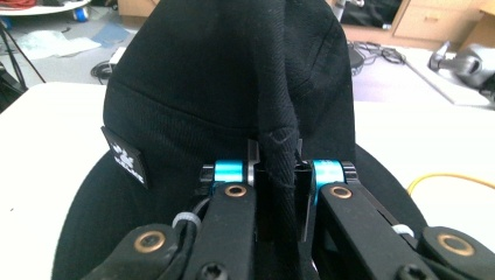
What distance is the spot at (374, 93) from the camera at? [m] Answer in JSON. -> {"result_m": 1.787}
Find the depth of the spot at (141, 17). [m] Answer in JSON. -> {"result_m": 2.107}
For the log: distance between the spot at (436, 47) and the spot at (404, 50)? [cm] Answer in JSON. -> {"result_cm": 41.1}
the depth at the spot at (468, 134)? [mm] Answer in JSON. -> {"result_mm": 329}
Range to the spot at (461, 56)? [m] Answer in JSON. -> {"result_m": 1.957}
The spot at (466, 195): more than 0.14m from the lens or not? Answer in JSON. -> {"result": true}
